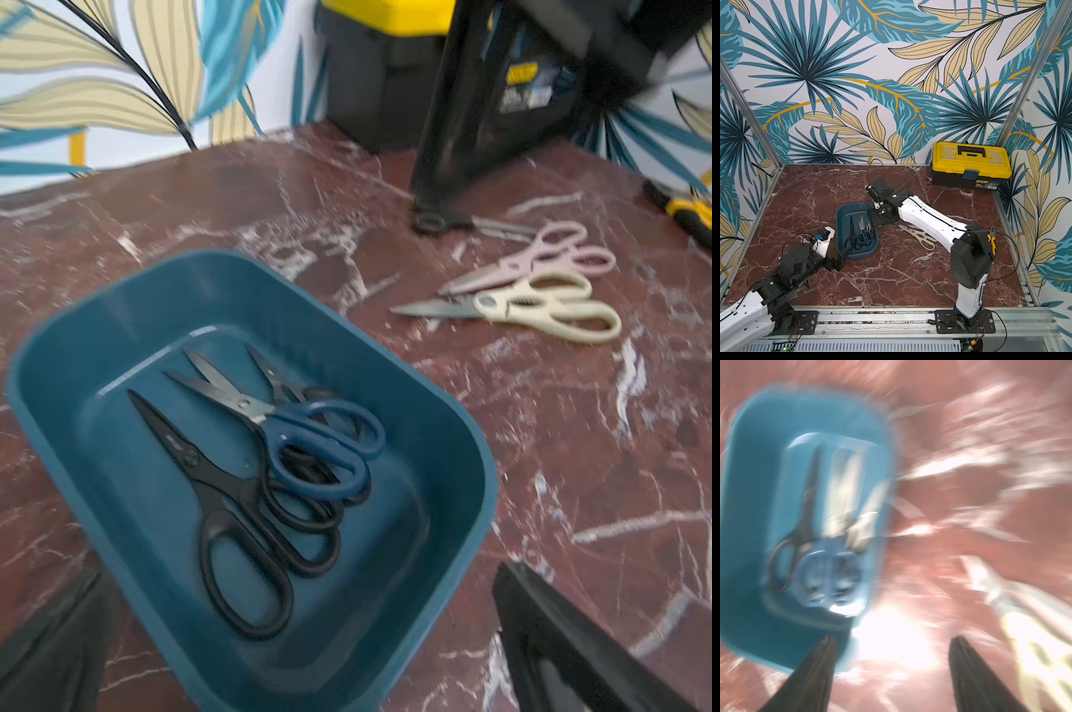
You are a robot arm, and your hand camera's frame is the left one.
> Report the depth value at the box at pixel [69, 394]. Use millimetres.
234
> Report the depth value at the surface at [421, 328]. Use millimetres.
351
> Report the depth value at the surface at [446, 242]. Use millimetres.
441
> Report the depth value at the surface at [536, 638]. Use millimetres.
85
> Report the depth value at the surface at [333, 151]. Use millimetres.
547
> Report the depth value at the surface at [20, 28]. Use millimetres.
359
